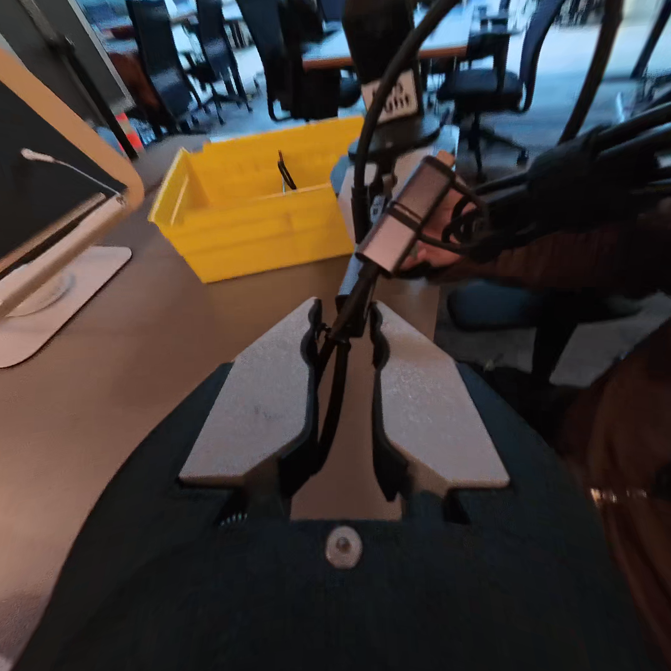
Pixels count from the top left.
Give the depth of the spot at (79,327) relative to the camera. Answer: Somewhere near 401 mm.
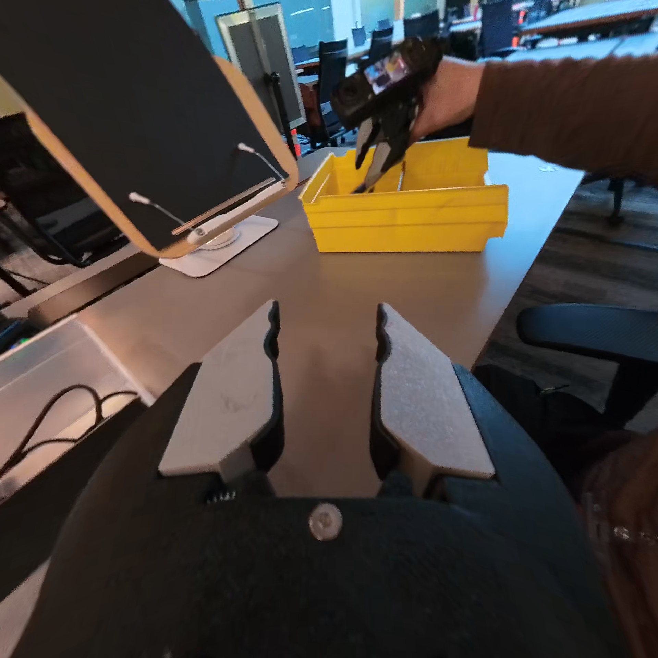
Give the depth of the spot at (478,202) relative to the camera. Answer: Somewhere near 362 mm.
